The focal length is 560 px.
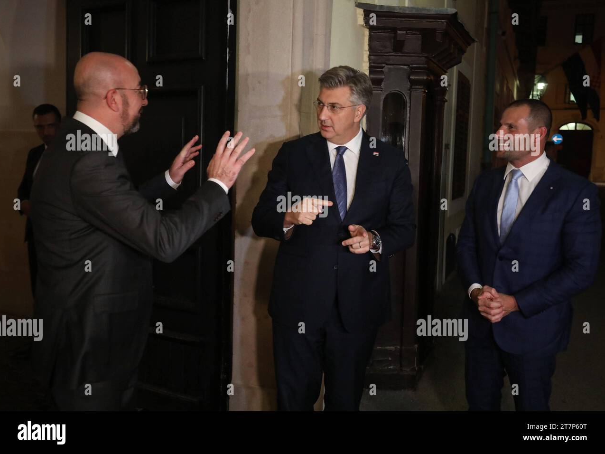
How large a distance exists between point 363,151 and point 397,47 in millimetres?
1636

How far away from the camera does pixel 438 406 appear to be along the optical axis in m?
4.13

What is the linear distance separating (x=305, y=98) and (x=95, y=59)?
4.35ft

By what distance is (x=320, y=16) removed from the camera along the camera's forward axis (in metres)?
3.24

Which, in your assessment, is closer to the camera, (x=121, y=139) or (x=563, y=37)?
(x=121, y=139)

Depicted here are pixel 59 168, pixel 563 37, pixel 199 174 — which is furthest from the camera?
pixel 563 37

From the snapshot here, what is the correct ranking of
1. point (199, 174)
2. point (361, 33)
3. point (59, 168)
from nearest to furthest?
1. point (59, 168)
2. point (199, 174)
3. point (361, 33)

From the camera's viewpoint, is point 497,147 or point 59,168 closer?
point 59,168

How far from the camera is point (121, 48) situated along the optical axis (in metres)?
3.52

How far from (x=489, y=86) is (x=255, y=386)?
874 cm

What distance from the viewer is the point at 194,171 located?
11.1 ft

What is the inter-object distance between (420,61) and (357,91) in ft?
5.38

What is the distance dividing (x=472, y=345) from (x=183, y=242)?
1.65 meters

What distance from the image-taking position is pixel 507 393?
439 centimetres

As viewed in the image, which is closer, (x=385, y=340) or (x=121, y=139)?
(x=121, y=139)

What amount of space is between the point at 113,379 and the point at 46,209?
29.6 inches

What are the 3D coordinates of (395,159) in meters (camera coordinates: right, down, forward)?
(0.47, -0.34, 2.84)

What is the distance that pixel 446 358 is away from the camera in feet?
16.7

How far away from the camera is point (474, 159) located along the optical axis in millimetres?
10040

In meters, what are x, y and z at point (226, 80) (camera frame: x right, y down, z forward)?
(-0.45, -0.85, 3.26)

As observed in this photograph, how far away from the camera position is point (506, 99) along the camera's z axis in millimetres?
15065

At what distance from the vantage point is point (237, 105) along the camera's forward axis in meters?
3.35

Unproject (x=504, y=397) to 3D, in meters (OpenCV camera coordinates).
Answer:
(1.58, 1.33, 4.34)
